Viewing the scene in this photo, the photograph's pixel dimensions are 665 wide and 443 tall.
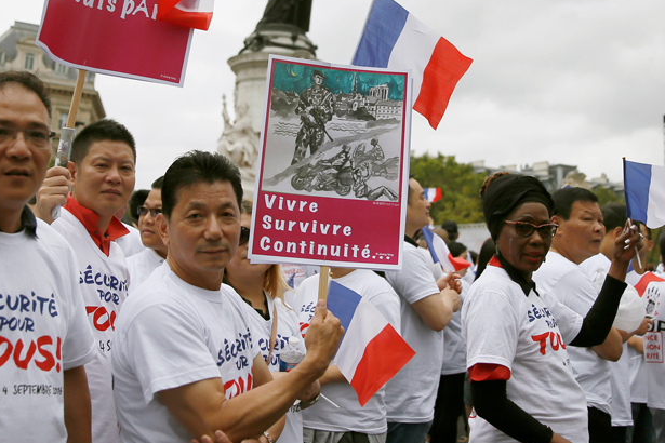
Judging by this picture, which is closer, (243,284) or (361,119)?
(361,119)

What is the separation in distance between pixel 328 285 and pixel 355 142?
56 centimetres

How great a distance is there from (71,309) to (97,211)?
3.81 feet

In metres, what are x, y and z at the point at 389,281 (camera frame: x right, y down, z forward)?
(0.35, 0.37, 4.49)

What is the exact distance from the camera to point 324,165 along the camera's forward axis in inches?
107

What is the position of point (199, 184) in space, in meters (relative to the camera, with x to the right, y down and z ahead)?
(-0.45, -0.13, 2.38)

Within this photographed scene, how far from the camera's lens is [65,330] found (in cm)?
204

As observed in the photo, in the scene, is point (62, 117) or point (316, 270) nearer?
point (316, 270)

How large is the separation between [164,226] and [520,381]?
1.61 meters

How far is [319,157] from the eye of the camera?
8.88 ft

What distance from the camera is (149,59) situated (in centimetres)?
334

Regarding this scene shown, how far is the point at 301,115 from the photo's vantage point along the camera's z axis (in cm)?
266

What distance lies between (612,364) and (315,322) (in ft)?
9.32

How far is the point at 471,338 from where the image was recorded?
9.91 ft

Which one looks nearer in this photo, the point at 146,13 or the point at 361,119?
the point at 361,119

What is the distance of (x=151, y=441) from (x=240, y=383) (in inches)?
13.3

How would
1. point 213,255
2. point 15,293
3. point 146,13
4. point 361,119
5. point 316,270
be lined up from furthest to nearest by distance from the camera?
point 316,270 → point 146,13 → point 361,119 → point 213,255 → point 15,293

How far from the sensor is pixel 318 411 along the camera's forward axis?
3.73 meters

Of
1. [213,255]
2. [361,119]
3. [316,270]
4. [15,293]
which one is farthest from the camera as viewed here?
[316,270]

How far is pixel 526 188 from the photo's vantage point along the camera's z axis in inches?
130

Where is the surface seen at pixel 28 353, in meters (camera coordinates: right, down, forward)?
(-0.79, 0.34, 1.83)

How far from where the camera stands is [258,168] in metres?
2.61

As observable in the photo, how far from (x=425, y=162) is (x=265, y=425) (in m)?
58.9
